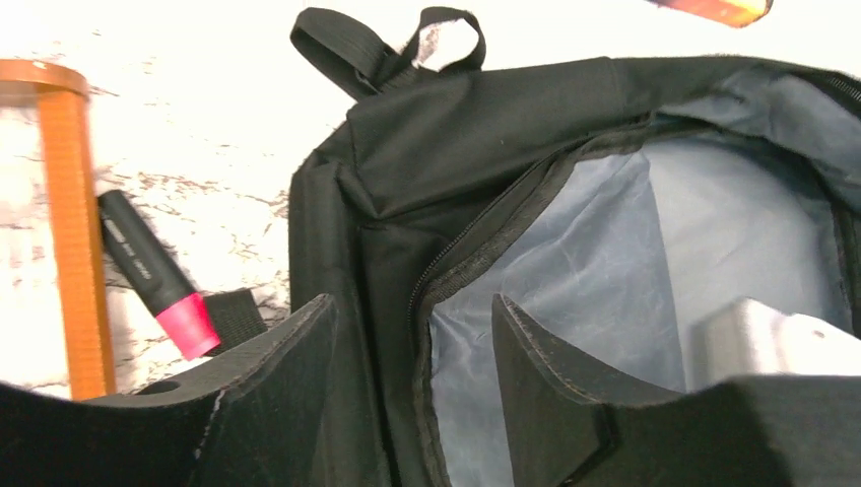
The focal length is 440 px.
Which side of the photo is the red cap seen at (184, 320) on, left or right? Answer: Left
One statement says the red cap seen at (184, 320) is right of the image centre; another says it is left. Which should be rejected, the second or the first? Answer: The first
